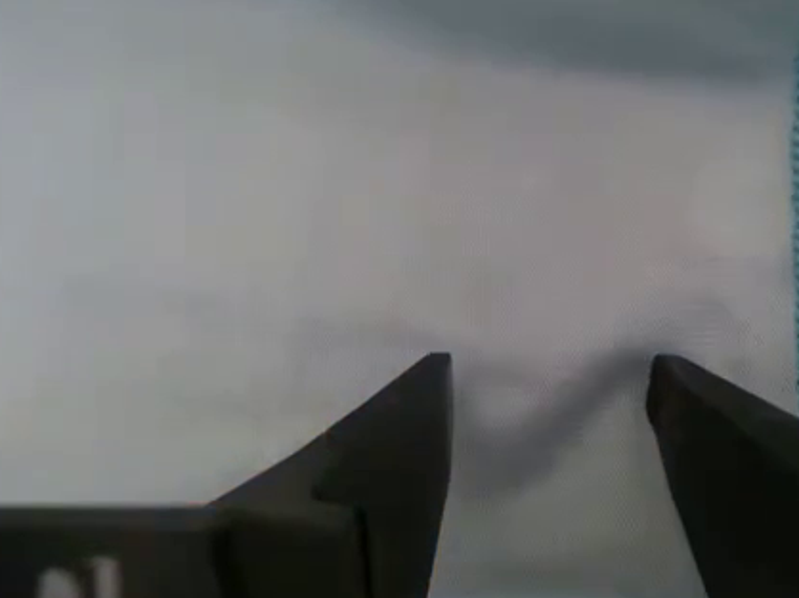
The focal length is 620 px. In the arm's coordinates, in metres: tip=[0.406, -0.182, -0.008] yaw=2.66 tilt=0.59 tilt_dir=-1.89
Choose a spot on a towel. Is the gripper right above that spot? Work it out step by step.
Towel: pixel (551, 381)
Where the gripper would land: (549, 403)
Offset right in the image ~ 0.000 m
Offset up in the image ~ 0.004 m
Image right, in the arm's axes = (cos(yaw), sin(yaw)) = (cos(2.66), sin(2.66)) = (-0.886, 0.463)
Image up, in the arm's axes = (-sin(yaw), cos(yaw)) = (-0.463, -0.886)
Move = offset right * image right + offset up * image up = 0.000 * (-0.886, 0.463) + 0.004 * (-0.463, -0.886) = (-0.002, -0.004) m
Goal = tip + move = (0.406, -0.182) + (-0.002, -0.004) = (0.404, -0.186) m
Length of the move = sqrt((-0.002)**2 + (-0.004)**2) = 0.004 m
Lined up (within 0.02 m)? 0.004 < 0.02, so yes
